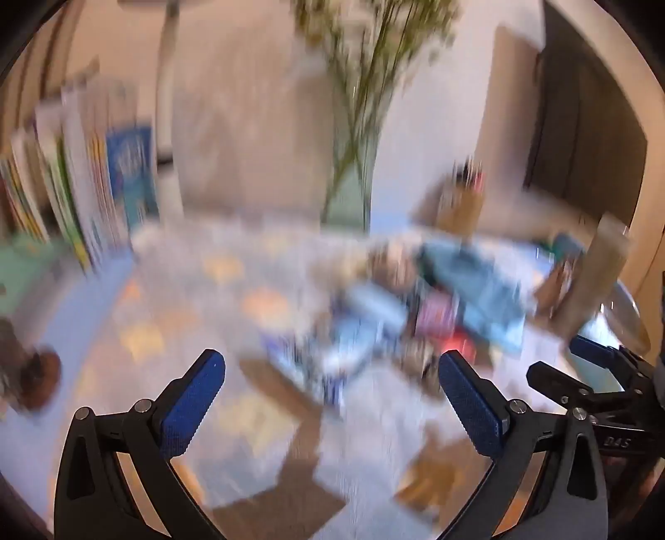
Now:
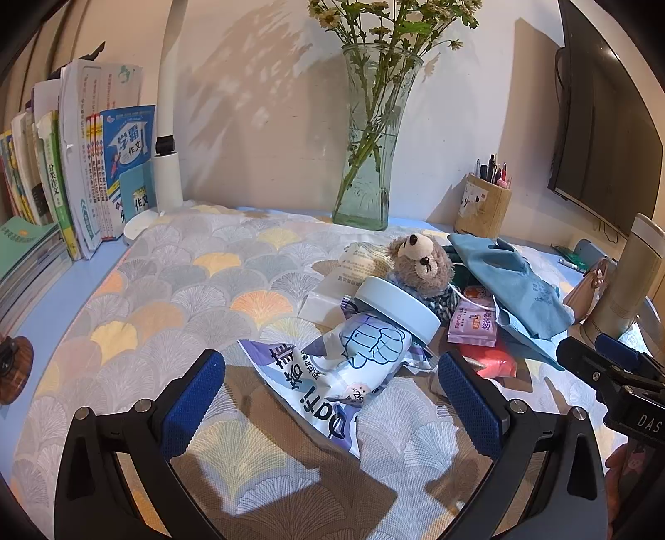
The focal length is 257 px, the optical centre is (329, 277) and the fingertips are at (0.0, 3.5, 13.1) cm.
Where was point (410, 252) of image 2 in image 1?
[382, 268]
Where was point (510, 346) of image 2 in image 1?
[472, 337]
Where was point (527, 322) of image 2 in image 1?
[482, 316]
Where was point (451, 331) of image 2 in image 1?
[419, 324]
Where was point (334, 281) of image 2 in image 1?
[323, 285]
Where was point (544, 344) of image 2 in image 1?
[502, 335]
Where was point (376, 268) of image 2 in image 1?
[358, 275]
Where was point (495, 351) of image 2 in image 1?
[456, 339]
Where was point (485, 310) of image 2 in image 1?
[446, 307]
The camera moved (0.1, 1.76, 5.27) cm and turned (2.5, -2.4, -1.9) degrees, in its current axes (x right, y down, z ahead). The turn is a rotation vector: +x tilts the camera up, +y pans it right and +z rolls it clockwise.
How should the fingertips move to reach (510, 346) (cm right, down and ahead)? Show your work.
Same point in image 1: (472, 337)
Lens distortion: too large to triangulate
Depth by eye ≈ 16.2 cm
Right of the camera ≈ 14.4 cm
Down from the camera ≈ 5.5 cm
Offset = (right, down, depth) − fingertips = (14.4, 5.5, 16.2) − (0.0, 3.5, 13.1) = (14.4, 2.0, 3.1) cm
Is that point where the fingertips would close? no
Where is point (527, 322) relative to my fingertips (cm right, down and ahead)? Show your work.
Same point in image 1: (482, 316)
Lens distortion: too large to triangulate
Depth by eye ≈ 15.1 cm
Right of the camera ≈ 15.2 cm
Down from the camera ≈ 3.4 cm
Offset = (right, down, depth) − fingertips = (15.2, 3.4, 15.1) − (0.0, 3.5, 13.1) = (15.2, -0.1, 2.0) cm
Is that point where the fingertips would close? no
